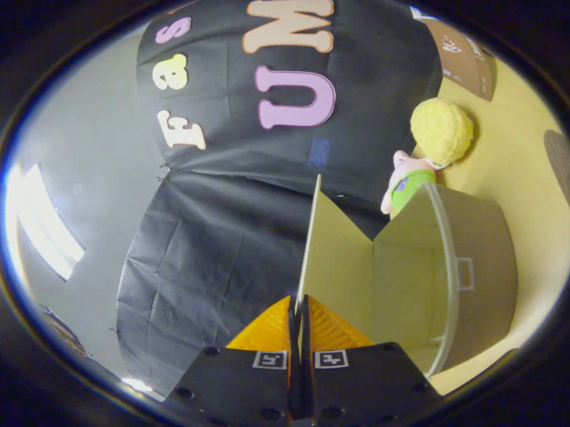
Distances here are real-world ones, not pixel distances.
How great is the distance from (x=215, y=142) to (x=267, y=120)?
32.3cm

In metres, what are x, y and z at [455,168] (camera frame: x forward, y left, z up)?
(0.289, -0.360, 0.118)

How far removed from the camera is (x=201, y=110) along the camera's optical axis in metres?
0.713

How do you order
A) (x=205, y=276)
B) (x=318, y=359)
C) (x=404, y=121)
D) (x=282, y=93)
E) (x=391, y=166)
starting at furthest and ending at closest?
(x=205, y=276) → (x=391, y=166) → (x=282, y=93) → (x=404, y=121) → (x=318, y=359)

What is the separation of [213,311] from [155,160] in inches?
46.94

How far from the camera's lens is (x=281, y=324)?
96mm

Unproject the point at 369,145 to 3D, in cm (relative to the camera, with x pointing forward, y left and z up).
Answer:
(63.8, -30.6, 29.5)

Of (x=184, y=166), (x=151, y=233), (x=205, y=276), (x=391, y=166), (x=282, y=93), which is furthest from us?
(x=184, y=166)

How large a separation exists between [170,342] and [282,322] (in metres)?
1.004

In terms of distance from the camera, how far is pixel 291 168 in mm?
858

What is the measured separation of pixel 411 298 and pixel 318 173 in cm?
69.5

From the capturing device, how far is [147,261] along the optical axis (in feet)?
2.743

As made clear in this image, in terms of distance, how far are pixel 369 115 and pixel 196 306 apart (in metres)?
1.102

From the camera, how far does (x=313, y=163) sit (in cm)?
79.8

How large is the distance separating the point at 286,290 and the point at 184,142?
39.52 inches

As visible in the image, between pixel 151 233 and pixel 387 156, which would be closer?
pixel 387 156

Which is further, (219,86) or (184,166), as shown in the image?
(184,166)

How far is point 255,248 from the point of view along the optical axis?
0.799 meters

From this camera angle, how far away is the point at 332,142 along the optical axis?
0.684 metres

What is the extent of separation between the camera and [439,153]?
0.267 m

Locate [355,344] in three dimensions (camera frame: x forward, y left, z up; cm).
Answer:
(6.9, -3.3, -7.3)

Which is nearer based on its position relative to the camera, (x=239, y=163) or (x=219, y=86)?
(x=219, y=86)

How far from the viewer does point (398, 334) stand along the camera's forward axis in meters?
0.206
